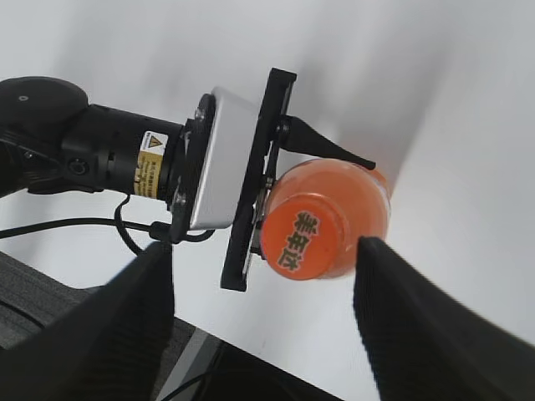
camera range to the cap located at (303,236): 14 centimeters.
